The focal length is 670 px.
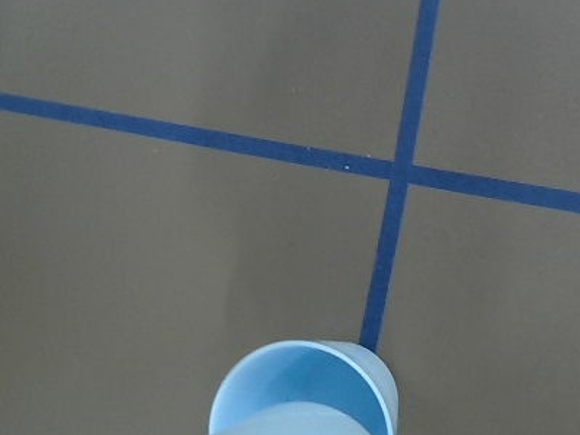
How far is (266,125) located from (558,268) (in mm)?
173

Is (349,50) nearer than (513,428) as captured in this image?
No

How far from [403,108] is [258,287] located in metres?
0.125

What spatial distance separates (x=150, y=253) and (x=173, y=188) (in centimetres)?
4.0

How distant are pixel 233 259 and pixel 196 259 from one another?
0.072 feet

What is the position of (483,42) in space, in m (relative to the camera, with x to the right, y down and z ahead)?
(0.100, -0.091, 0.342)

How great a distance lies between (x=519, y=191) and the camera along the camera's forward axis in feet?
1.090

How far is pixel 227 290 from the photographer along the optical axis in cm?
37.7

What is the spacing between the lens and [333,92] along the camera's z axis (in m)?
0.365

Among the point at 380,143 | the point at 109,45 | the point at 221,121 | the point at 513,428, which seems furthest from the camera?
the point at 109,45

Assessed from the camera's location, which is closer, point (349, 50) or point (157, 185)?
point (349, 50)

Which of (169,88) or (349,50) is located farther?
(169,88)

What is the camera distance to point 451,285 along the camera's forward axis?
13.38 inches

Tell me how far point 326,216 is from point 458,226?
0.233ft

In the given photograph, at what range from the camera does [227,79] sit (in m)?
0.385

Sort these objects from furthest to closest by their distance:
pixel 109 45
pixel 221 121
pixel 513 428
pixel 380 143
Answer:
1. pixel 109 45
2. pixel 221 121
3. pixel 380 143
4. pixel 513 428

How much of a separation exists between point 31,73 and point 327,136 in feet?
0.631

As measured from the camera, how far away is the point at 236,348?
1.226 ft

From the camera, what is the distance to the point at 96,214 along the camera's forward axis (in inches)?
15.96

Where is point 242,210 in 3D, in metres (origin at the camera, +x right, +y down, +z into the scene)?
(-0.026, -0.004, 0.378)

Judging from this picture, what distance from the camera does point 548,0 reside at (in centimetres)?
33.3

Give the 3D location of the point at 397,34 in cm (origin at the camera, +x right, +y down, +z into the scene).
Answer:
(5.8, -9.8, 35.6)

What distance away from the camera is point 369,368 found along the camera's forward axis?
30.8 centimetres
